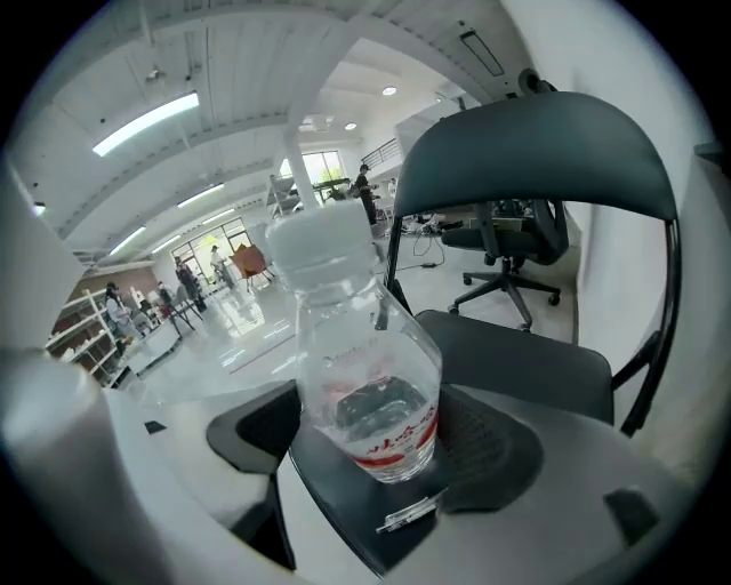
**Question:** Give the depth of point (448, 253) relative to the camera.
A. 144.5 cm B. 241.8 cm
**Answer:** A. 144.5 cm

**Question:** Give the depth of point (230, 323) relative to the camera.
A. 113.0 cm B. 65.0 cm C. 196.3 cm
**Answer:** C. 196.3 cm

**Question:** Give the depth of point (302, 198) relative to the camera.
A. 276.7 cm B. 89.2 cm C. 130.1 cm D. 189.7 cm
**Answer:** A. 276.7 cm

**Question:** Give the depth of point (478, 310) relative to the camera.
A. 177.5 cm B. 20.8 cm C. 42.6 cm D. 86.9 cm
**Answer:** D. 86.9 cm

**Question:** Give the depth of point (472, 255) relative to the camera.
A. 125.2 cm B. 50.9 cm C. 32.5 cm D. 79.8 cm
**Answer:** A. 125.2 cm

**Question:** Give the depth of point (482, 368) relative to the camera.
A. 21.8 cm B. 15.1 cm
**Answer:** A. 21.8 cm

